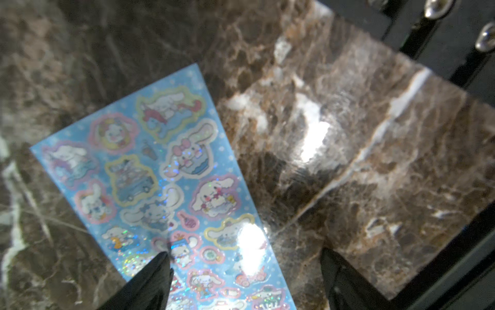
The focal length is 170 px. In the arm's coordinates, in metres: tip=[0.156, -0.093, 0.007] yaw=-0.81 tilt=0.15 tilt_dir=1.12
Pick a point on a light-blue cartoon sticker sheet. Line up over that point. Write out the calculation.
Light-blue cartoon sticker sheet: pixel (141, 166)
Where the gripper would land: (246, 257)
Error right in the image ≈ -0.048 m
Error up in the image ≈ 0.050 m
Image right, in the arm's axes = (cos(yaw), sin(yaw)) = (cos(-0.81), sin(-0.81)) = (0.689, -0.724)
Image up, in the arm's axes = (-sin(yaw), cos(yaw)) = (0.724, 0.689)
Move = error right · image right + error up · image up = -0.048 · (0.689, -0.724) + 0.050 · (0.724, 0.689) = (0.003, 0.069) m
Target = tip + move = (0.156, -0.093) + (0.003, 0.069) = (0.159, -0.024) m
Length of the move = √(0.003² + 0.069²) = 0.069 m
Lined up to begin with (within 0.02 m)? 0.069 ≥ 0.02, so no
